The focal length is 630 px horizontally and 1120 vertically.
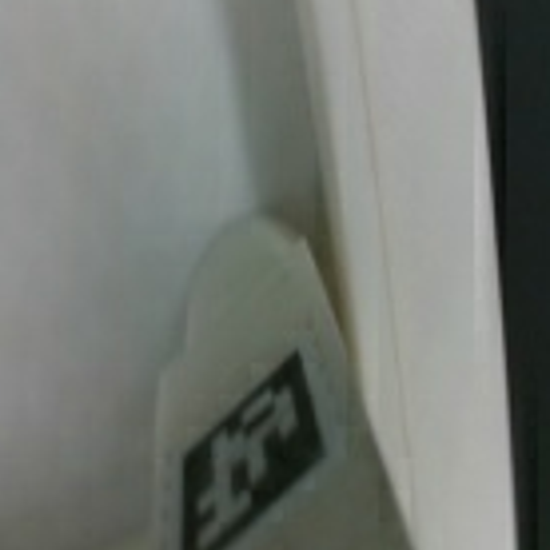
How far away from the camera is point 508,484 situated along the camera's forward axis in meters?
0.130

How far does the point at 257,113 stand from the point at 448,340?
0.049 meters

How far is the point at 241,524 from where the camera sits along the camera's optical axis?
3.07 inches

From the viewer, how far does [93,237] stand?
0.138 metres

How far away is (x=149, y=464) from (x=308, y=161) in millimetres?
55

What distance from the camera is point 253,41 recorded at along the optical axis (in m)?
0.135

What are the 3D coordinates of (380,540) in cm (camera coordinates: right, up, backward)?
(1.1, -1.6, -6.6)

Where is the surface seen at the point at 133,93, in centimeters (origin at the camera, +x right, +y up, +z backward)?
(-3.0, 2.2, -13.4)

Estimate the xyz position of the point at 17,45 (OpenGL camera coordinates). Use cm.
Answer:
(-5.3, 2.7, -13.0)

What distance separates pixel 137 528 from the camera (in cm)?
15.0

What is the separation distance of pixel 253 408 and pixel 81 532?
0.073 metres

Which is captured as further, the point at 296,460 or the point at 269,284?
the point at 269,284

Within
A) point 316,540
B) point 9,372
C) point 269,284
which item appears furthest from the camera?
point 9,372

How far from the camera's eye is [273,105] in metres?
0.138

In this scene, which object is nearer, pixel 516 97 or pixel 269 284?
pixel 269 284

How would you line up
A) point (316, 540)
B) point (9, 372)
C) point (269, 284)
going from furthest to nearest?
point (9, 372) > point (269, 284) > point (316, 540)

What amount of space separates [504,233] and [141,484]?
9.3 centimetres

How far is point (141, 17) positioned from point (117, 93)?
0.034 feet

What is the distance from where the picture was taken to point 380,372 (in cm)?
12.3

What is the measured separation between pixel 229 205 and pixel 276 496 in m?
0.068

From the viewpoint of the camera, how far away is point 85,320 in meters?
0.141

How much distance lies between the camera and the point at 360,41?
0.365 feet
